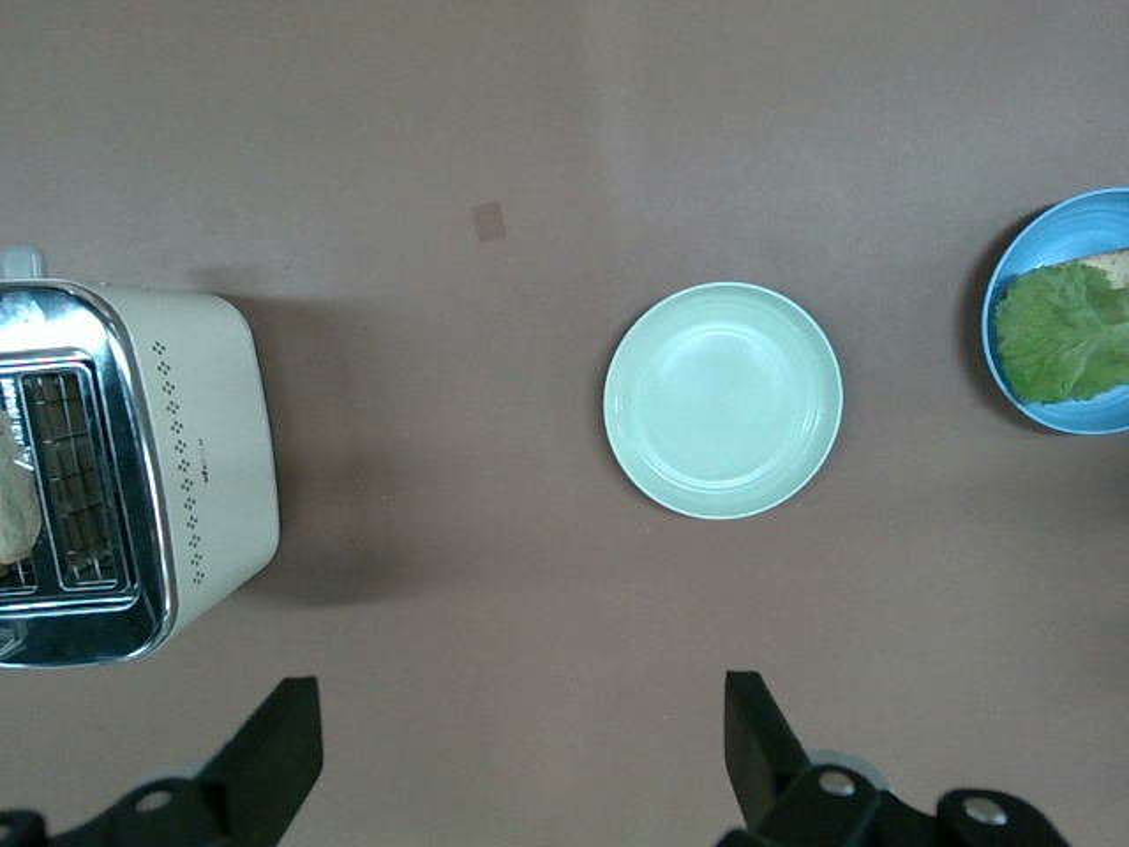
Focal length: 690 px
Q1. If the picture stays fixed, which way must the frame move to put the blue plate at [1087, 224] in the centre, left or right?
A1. right

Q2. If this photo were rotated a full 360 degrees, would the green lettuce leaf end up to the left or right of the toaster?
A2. right

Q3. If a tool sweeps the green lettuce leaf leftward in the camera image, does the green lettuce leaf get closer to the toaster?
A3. yes

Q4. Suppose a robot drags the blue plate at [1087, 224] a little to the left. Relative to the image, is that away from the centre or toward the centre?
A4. toward the centre

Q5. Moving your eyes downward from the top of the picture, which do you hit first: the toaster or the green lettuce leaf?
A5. the green lettuce leaf

